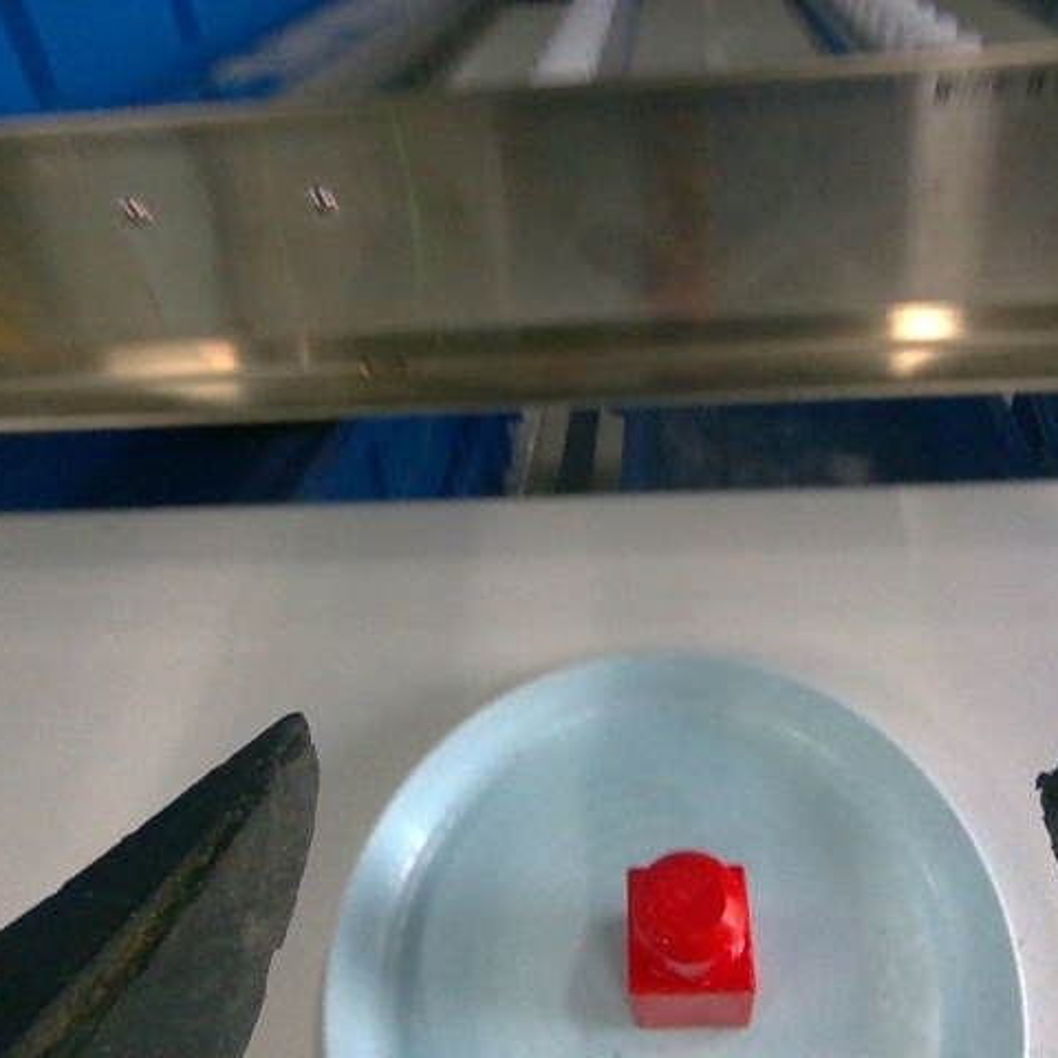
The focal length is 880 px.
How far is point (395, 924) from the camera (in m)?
0.252
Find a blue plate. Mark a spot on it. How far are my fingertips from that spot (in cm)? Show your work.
Where the fingertips would meet: at (678, 745), depth ≈ 10.1 cm
Blue plate: at (519, 884), depth ≈ 25.8 cm
Forward = object depth − fingertip depth = 25.8 − 10.1 = 15.7 cm
Right of the fingertips ≈ -3.3 cm
Down from the fingertips ≈ 7.7 cm
Straight-line distance = √(forward² + right² + down²) = √(15.7² + (-3.3)² + 7.7²) = 17.8 cm
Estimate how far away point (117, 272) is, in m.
0.274
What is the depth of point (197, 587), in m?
0.354
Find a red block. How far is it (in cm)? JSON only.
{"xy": [691, 940], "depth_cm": 19.7}
